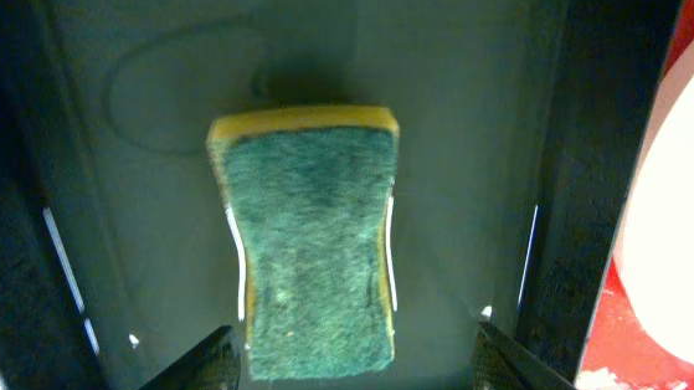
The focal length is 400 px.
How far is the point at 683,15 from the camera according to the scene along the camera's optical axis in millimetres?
132

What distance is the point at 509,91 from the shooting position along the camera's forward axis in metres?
0.138

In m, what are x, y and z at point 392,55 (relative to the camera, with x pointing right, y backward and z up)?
(0.015, -0.130, 0.045)

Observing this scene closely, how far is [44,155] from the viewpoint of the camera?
0.430 feet

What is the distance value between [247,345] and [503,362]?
0.313 ft

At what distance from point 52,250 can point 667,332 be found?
255mm

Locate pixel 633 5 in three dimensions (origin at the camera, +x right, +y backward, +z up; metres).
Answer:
(0.079, -0.108, 0.052)

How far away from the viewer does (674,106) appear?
14.4cm

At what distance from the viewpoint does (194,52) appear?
4.92 inches

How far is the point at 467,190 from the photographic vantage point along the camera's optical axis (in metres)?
0.150

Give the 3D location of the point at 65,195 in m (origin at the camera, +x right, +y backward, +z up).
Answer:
(-0.095, -0.137, 0.000)

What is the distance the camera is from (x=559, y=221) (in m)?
0.144

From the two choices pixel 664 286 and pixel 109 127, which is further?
pixel 664 286

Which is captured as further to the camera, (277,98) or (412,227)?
(412,227)

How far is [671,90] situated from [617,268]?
7.5 centimetres

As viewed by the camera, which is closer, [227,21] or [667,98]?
[227,21]

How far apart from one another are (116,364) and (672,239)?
239 millimetres

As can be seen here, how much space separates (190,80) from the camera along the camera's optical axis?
0.419 feet

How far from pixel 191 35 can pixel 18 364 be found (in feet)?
0.372

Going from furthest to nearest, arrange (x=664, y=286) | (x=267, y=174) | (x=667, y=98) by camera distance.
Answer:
1. (x=664, y=286)
2. (x=667, y=98)
3. (x=267, y=174)

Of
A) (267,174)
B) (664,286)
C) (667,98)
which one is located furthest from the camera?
(664,286)

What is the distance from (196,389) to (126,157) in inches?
3.62

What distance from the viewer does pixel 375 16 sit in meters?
0.125
